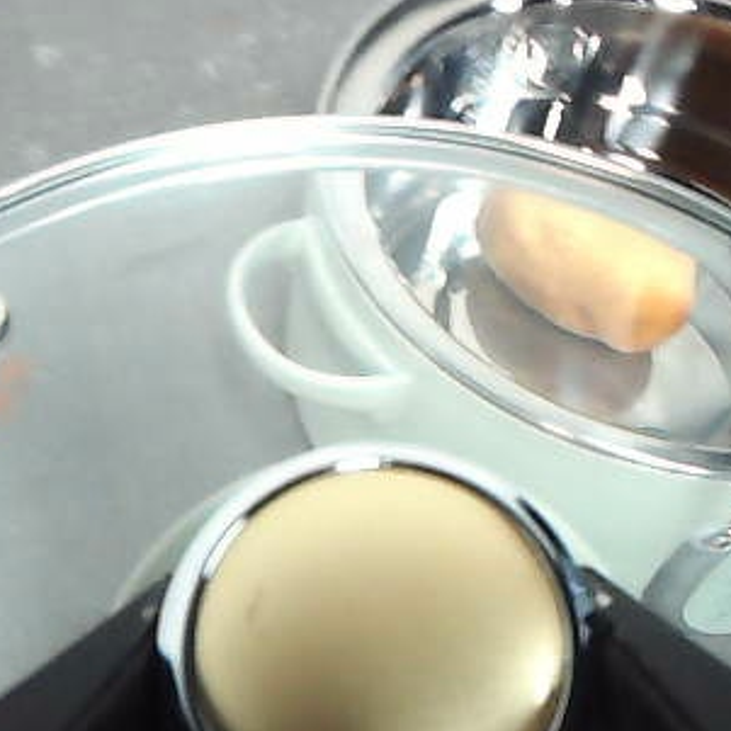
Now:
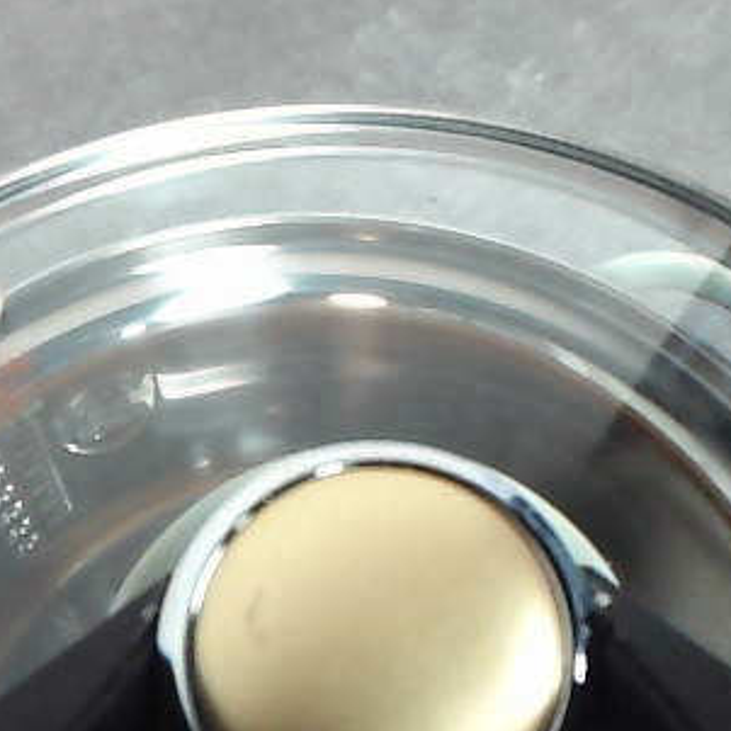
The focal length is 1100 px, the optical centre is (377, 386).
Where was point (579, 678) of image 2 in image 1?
moved
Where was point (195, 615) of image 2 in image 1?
moved
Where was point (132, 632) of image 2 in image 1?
on the gripper
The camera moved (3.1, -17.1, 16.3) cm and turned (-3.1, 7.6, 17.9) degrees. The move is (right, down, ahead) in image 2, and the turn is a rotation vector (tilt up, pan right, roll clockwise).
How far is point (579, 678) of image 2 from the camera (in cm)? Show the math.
Same point in image 1: it moved, so can't triangulate
Depth by eye ≈ 11.3 cm
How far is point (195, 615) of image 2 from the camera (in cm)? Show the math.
Same point in image 1: it moved, so can't triangulate
Depth by eye ≈ 11.0 cm
